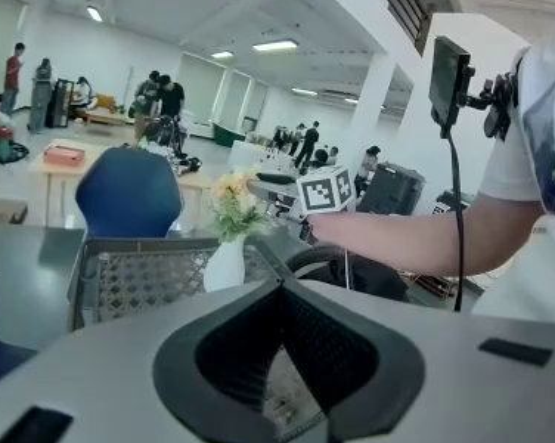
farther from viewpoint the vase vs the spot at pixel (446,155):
The spot at pixel (446,155).
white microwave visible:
0.
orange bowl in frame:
0.
